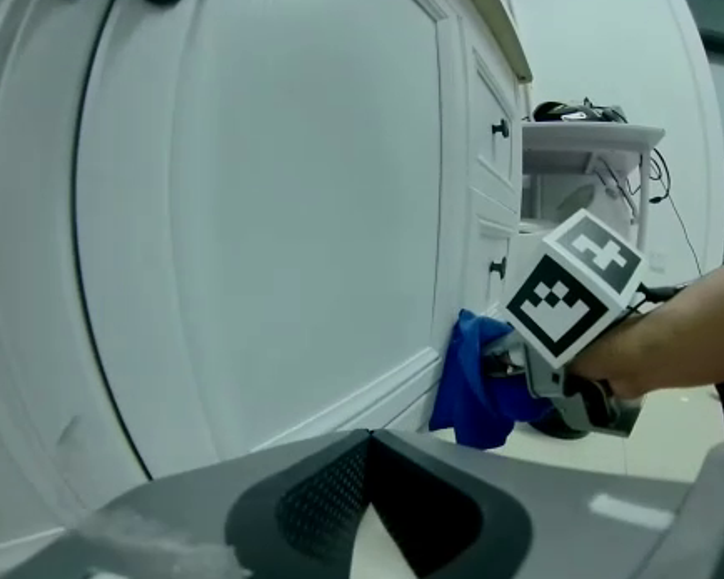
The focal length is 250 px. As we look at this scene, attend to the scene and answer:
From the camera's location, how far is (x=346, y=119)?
0.139 meters

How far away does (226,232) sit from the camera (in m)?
0.103

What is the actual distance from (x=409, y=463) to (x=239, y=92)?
0.539ft

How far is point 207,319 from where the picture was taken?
0.103 metres

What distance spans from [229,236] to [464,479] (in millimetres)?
128

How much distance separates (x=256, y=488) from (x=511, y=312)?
18.2 cm

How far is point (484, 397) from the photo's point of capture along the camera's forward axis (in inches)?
9.00

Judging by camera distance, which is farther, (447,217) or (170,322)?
(447,217)

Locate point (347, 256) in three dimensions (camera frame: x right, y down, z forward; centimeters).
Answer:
(-0.9, -2.2, 16.2)

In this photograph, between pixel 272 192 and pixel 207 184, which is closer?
pixel 207 184

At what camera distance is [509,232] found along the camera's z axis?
432 mm

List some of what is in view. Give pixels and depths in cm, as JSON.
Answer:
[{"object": "cloth", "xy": [476, 381], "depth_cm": 23.3}]

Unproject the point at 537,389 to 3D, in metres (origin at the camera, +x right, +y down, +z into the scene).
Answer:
(0.153, 0.085, 0.182)

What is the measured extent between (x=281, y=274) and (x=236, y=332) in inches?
1.48

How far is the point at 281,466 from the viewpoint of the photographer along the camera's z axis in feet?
0.221

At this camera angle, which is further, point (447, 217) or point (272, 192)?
point (447, 217)

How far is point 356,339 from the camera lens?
18.0 centimetres

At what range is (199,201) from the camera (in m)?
0.091
